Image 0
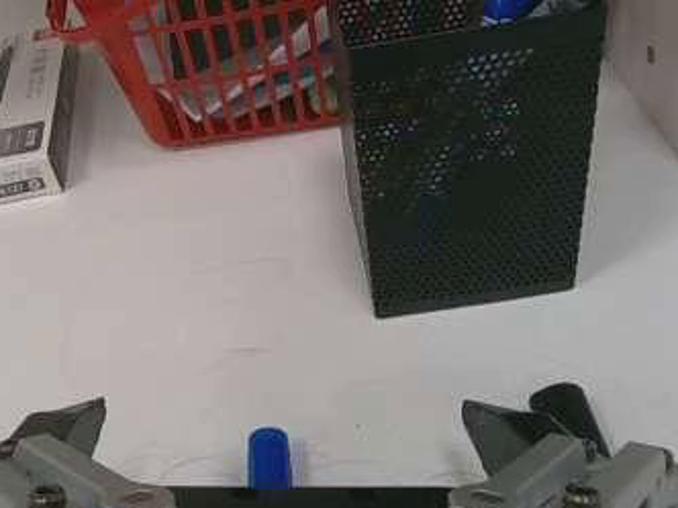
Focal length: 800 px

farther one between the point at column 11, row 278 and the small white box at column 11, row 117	the small white box at column 11, row 117
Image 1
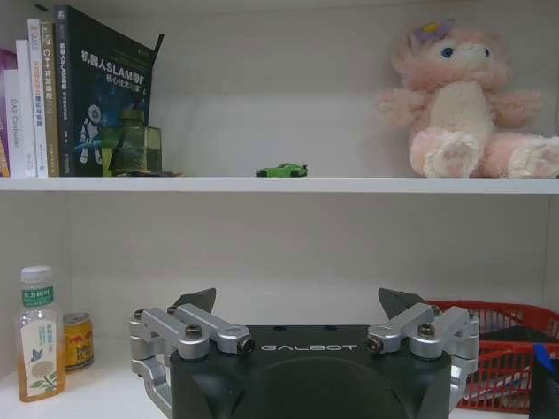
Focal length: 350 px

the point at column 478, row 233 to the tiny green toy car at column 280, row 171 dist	41 cm
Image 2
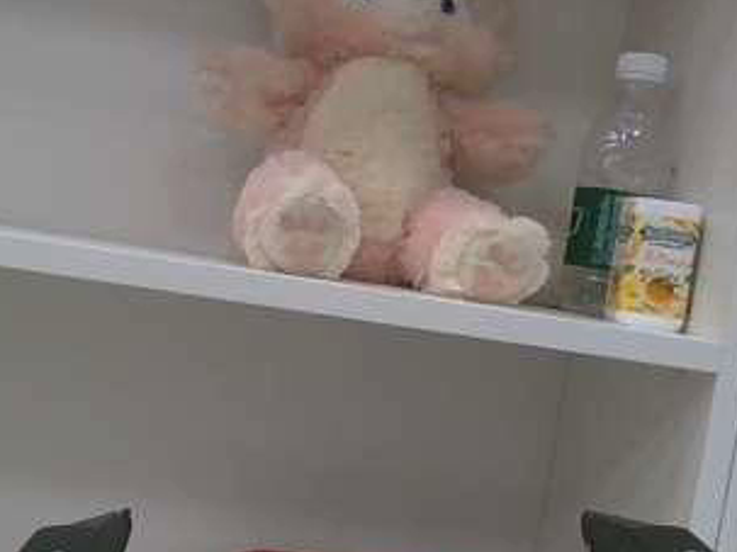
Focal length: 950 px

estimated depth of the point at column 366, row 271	63 cm
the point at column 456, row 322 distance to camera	53 cm
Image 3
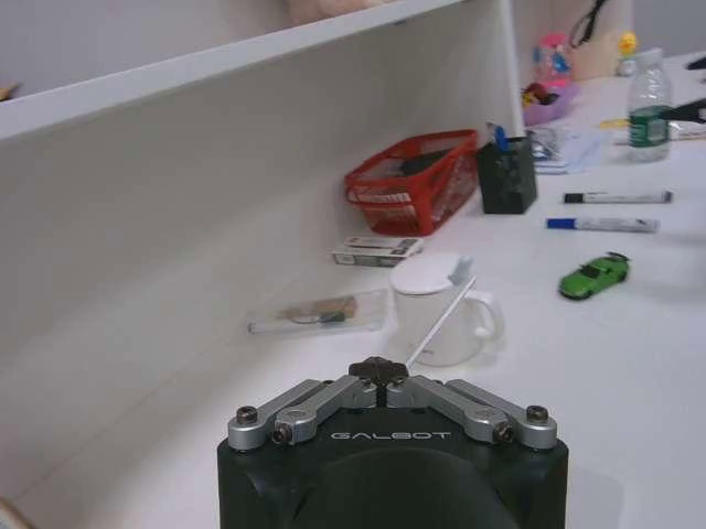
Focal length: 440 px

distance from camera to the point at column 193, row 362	61 cm
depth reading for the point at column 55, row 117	26 cm
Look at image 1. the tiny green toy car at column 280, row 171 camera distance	54 cm
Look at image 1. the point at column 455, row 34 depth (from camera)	55 cm
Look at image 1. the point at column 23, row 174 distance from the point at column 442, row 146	63 cm
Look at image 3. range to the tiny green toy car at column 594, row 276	49 cm
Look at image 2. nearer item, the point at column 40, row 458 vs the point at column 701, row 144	the point at column 701, row 144
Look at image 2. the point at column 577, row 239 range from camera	65 cm
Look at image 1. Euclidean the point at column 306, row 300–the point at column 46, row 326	45 cm
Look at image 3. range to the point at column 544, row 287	53 cm
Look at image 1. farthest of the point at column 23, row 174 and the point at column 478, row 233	the point at column 478, row 233
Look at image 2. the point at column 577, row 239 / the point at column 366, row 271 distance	15 cm
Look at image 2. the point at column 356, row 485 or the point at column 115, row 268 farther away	the point at column 356, row 485
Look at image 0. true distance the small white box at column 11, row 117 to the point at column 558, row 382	28 cm
